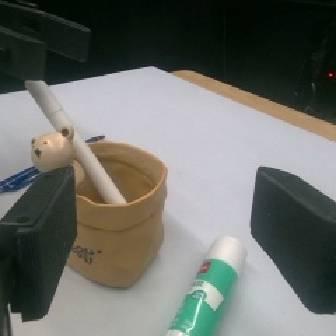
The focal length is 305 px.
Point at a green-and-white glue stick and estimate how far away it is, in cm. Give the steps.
Location: (206, 287)
Endpoints: (193, 283), (228, 300)
Size in the image = √((228 − 193)² + (300 − 283)²) = 39 px
True size ≈ 2.3 cm
Depth = focal length × true size / size in the image = 305 × 2.3 / 39 = 18.0 cm
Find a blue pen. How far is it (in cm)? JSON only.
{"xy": [17, 176], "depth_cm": 30.8}
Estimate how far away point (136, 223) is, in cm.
18.0
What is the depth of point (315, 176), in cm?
32.3
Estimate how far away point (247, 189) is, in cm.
30.5
